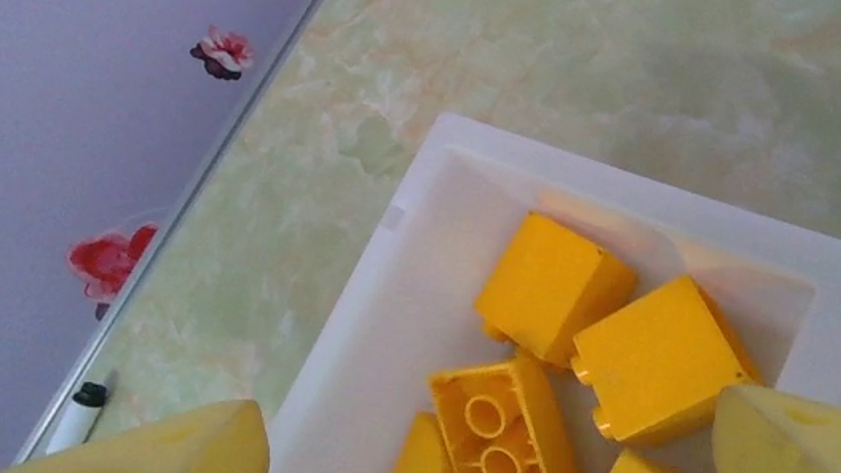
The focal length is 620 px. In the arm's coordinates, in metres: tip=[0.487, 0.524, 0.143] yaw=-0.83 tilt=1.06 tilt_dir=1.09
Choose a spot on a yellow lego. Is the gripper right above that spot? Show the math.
Yellow lego: pixel (658, 360)
Going straight down, the gripper lands at: (670, 468)
Gap right in the image ~ 0.002 m
Gap up in the image ~ 0.027 m
Image right, in the arm's axes = (cos(yaw), sin(yaw)) = (cos(-0.83), sin(-0.83)) = (0.675, -0.738)
Image up, in the arm's axes = (-sin(yaw), cos(yaw)) = (0.738, 0.675)
Move = gap right * image right + gap up * image up = 0.002 * (0.675, -0.738) + 0.027 * (0.738, 0.675) = (0.021, 0.017) m
Goal = tip + move = (0.487, 0.524) + (0.021, 0.017) = (0.508, 0.541) m
Distance to move = sqrt(0.021**2 + 0.017**2) = 0.027 m
Lined up (within 0.02 m)? 0.027 >= 0.02, so no
